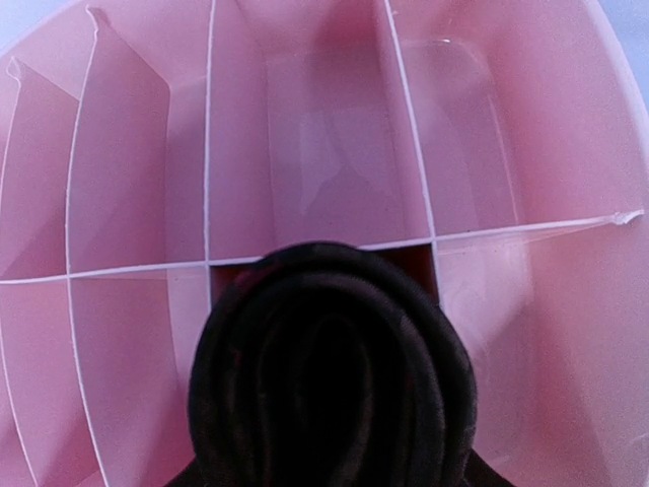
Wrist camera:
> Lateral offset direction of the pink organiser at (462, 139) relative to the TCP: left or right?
Right.
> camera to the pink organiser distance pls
15.0 cm.
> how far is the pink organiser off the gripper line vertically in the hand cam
Up 7.2 cm.
